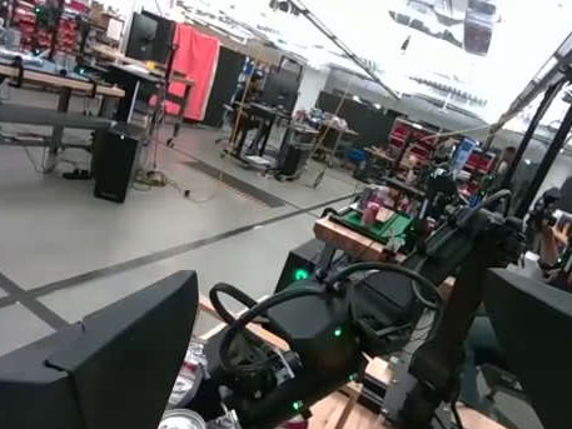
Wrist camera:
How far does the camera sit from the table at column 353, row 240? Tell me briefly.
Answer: The depth of the table at column 353, row 240 is 177.8 cm.
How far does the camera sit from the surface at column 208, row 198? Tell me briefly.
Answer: The depth of the surface at column 208, row 198 is 437.4 cm.
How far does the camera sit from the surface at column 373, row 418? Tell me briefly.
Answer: The depth of the surface at column 373, row 418 is 69.9 cm.
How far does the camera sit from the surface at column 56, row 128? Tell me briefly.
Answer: The depth of the surface at column 56, row 128 is 359.4 cm.
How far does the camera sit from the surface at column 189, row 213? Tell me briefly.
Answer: The depth of the surface at column 189, row 213 is 379.1 cm.
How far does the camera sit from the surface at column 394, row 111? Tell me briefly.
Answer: The depth of the surface at column 394, row 111 is 536.9 cm.
